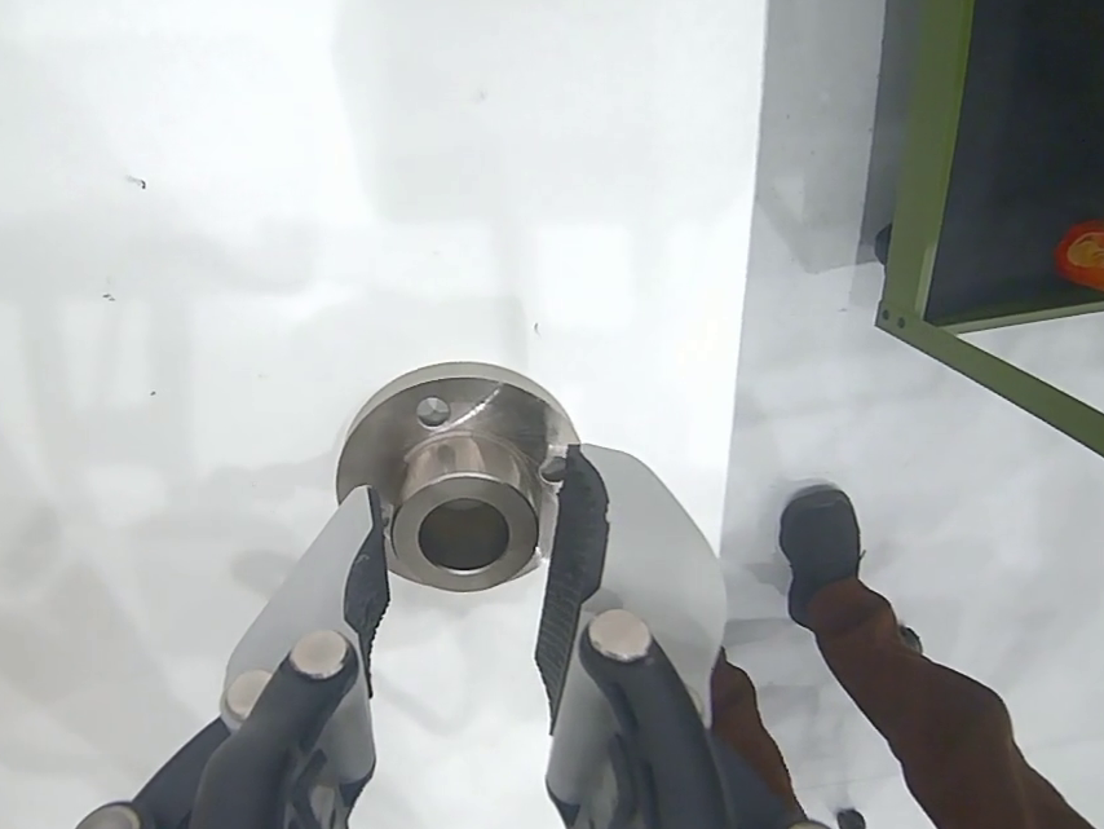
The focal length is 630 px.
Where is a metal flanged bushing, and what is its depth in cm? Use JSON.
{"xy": [456, 448], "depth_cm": 12.2}
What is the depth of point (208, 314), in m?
0.121
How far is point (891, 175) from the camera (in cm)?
65.2
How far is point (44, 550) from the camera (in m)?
0.152
